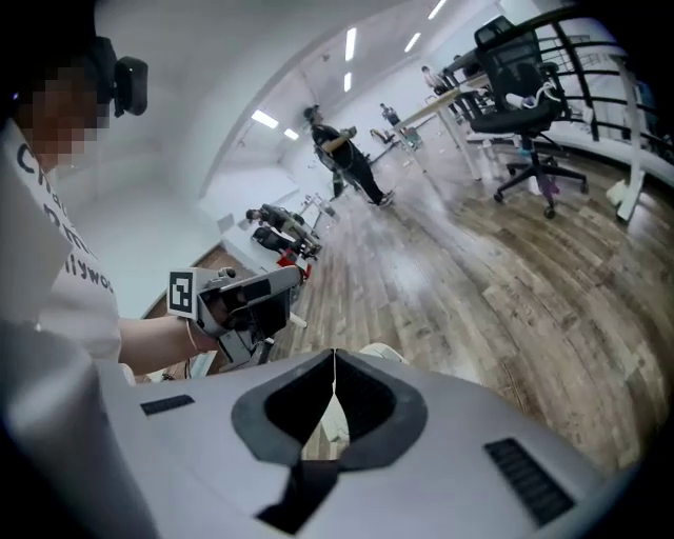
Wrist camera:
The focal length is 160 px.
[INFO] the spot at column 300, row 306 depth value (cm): 205.7
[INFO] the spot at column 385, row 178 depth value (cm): 309.2
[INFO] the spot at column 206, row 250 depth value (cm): 180.9
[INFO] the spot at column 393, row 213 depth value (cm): 183.7
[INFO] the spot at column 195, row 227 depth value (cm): 179.5
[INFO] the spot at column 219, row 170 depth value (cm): 281.8
